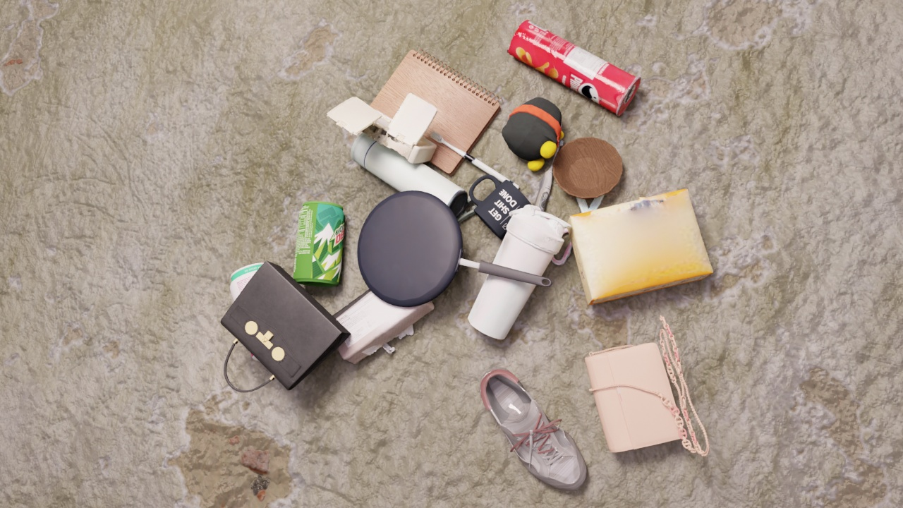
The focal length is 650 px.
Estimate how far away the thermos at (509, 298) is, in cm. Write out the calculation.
Edges: (545, 212), (488, 337)
Actual span across the view ≈ 22.6 cm
Span in the image = √((545 - 488)² + (337 - 212)²) = 137 px
Distance = focal length × actual span / span in the image = 650 × 22.6 / 137 = 107.2 cm
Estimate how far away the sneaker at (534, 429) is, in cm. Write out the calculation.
Edges: (485, 374), (580, 487)
Actual span across the view ≈ 23.6 cm
Span in the image = √((580 - 485)² + (487 - 374)²) = 148 px
Distance = focal length × actual span / span in the image = 650 × 23.6 / 148 = 103.6 cm
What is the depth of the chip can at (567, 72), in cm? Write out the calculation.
Edges: (513, 36), (633, 98)
Actual span across the view ≈ 23.8 cm
Span in the image = √((633 - 513)² + (98 - 36)²) = 135 px
Distance = focal length × actual span / span in the image = 650 × 23.8 / 135 = 114.6 cm
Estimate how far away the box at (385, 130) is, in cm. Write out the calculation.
Edges: (332, 108), (432, 158)
Actual span across the view ≈ 18.8 cm
Span in the image = √((432 - 332)² + (158 - 108)²) = 112 px
Distance = focal length × actual span / span in the image = 650 × 18.8 / 112 = 109.1 cm
